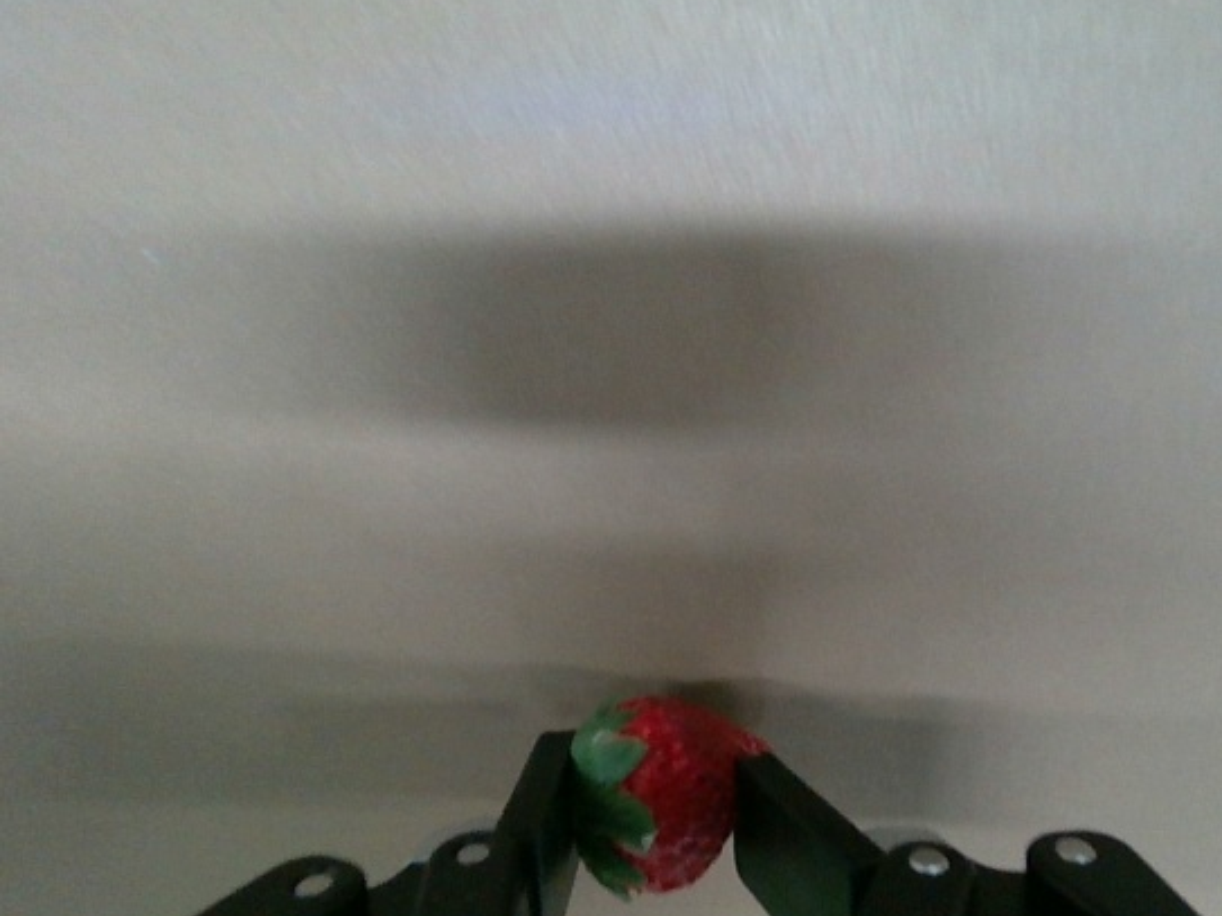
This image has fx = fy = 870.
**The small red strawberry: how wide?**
~2.6 centimetres

